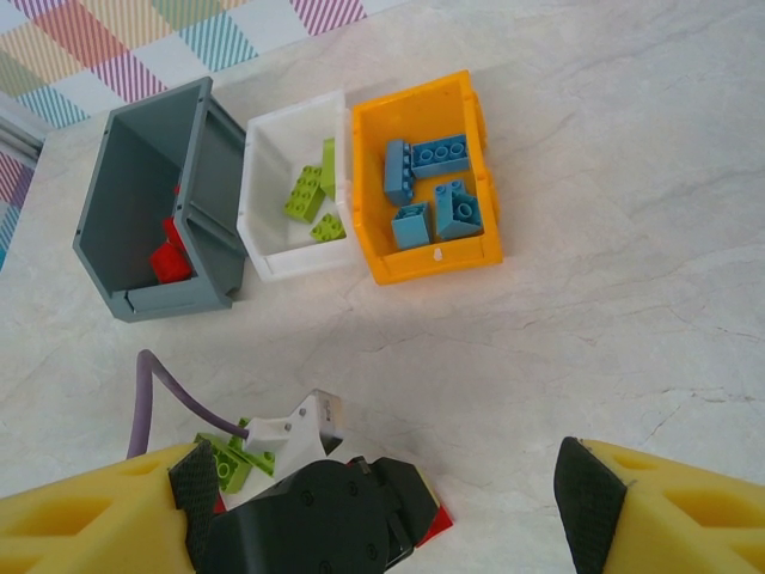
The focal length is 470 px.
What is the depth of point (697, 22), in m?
0.453
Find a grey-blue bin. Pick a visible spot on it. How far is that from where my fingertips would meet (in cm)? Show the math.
Where the fingertips would meet: at (384, 465), depth: about 9.3 cm
Grey-blue bin: at (215, 203), depth: about 50.9 cm
Forward = object depth - fingertip depth = 50.9 - 9.3 = 41.6 cm
Right of the fingertips: about -17.7 cm
Down from the fingertips: about -12.7 cm
Straight-line distance = sqrt(forward^2 + right^2 + down^2) = sqrt(41.6^2 + (-17.7)^2 + (-12.7)^2) = 47.0 cm
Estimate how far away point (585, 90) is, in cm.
47.2
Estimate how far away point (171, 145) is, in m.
0.614
